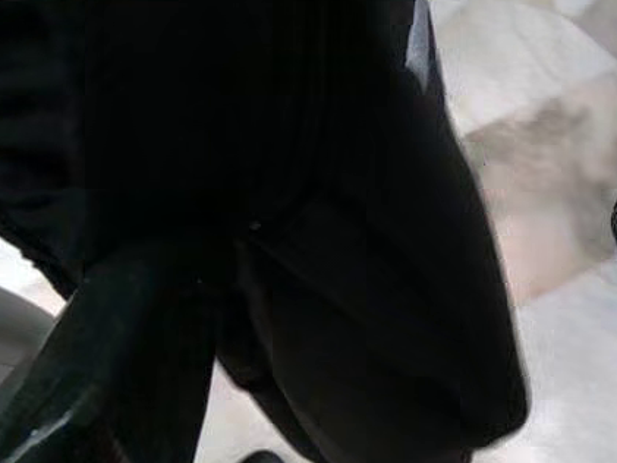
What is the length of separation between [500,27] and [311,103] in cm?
102.6

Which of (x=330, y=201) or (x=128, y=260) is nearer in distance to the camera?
(x=128, y=260)

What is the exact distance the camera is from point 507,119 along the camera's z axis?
0.903 m

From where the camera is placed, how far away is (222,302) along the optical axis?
90 millimetres

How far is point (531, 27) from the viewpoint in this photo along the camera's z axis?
39.49 inches

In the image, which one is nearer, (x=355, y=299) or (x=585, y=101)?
(x=355, y=299)

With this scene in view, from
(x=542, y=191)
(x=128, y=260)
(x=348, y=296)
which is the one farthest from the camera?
(x=542, y=191)

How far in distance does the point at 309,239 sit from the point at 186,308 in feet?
0.142

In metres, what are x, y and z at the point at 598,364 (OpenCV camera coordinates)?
(0.350, 0.160, 0.674)

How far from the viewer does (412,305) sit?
0.369ft

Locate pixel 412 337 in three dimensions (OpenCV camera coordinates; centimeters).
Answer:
(2.1, 2.1, 11.6)

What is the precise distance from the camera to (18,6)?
0.078m

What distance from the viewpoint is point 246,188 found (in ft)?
0.334

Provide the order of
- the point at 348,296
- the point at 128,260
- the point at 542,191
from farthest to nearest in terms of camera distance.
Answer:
the point at 542,191, the point at 348,296, the point at 128,260

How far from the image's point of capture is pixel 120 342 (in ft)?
0.212

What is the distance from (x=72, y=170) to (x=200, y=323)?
29mm

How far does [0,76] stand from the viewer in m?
0.085

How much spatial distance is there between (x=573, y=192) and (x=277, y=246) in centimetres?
80.5

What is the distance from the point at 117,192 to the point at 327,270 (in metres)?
0.035

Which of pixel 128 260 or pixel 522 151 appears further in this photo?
pixel 522 151

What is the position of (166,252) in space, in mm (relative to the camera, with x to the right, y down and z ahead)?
(-18, 3, 79)

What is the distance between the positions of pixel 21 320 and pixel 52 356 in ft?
0.926

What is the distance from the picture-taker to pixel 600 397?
0.652 m
